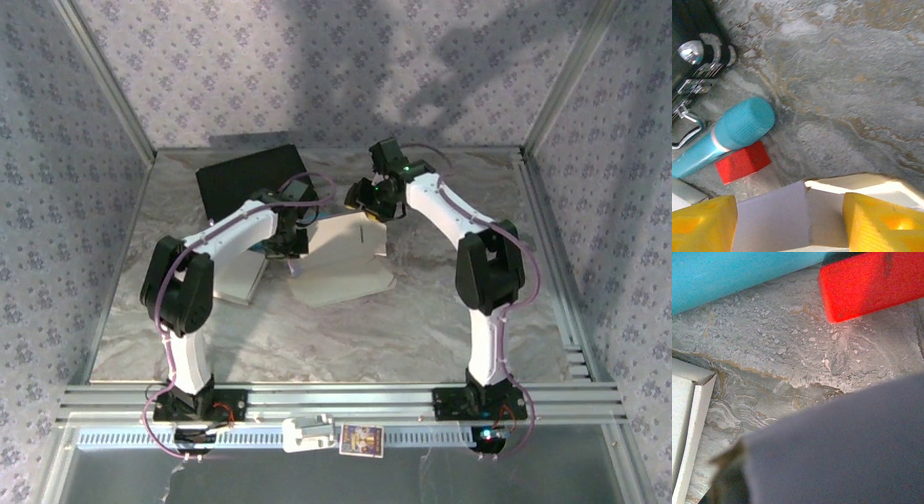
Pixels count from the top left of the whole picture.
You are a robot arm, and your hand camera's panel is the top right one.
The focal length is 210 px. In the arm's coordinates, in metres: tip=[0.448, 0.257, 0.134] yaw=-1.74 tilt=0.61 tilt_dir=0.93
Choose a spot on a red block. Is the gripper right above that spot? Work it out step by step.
Red block: at (744, 161)
Where the gripper would land: (790, 203)
Gap right in the image ≈ -0.110 m
Gap up in the image ≈ -0.026 m (as if seen from straight overhead; perspective puts the point's pixel above the landing spot)
Image right, in the arm's axes = (cos(yaw), sin(yaw)) = (cos(-1.74), sin(-1.74)) = (-0.168, -0.986)
Image up, in the arm's axes = (-sin(yaw), cos(yaw)) = (0.986, -0.168)
Move = gap right · image right + gap up · image up = -0.110 · (-0.168, -0.986) + (-0.026) · (0.986, -0.168) = (-0.007, 0.113) m
Goal = tip + move = (0.448, 0.257) + (-0.007, 0.113) = (0.441, 0.370) m
Length of the move = √((-0.007)² + 0.113²) = 0.113 m
Lined up (within 0.02 m)? 0.113 ≥ 0.02, so no
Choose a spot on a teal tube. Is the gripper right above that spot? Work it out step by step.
Teal tube: at (723, 137)
Where the gripper would land: (790, 203)
Gap right in the image ≈ -0.123 m
Gap up in the image ≈ 0.002 m
Image right, in the arm's axes = (cos(yaw), sin(yaw)) = (cos(-1.74), sin(-1.74)) = (-0.168, -0.986)
Image up, in the arm's axes = (-sin(yaw), cos(yaw)) = (0.986, -0.168)
Move = gap right · image right + gap up · image up = -0.123 · (-0.168, -0.986) + 0.002 · (0.986, -0.168) = (0.023, 0.121) m
Goal = tip + move = (0.448, 0.257) + (0.023, 0.121) = (0.471, 0.378) m
Length of the move = √(0.023² + 0.121²) = 0.123 m
Lined up (within 0.02 m)? 0.123 ≥ 0.02, so no
